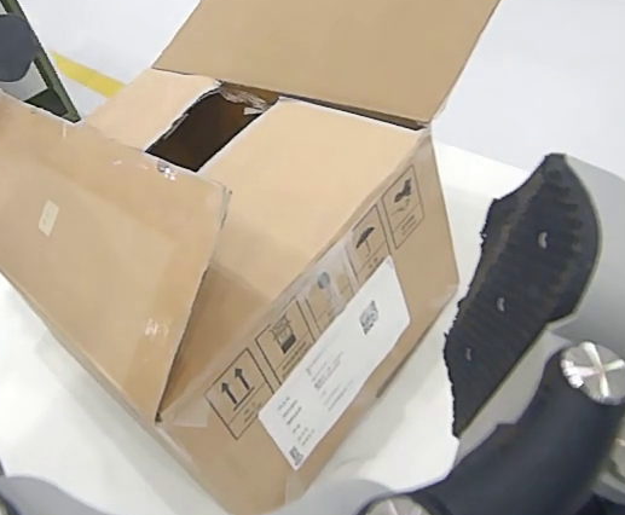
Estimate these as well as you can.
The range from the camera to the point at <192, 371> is 300 millimetres.
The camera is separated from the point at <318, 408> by 384 millimetres.
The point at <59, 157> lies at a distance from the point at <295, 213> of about 165 millimetres.
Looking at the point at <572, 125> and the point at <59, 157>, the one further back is the point at <572, 125>.
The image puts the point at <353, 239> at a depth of 343 millimetres.
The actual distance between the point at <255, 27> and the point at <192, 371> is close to 315 millimetres.
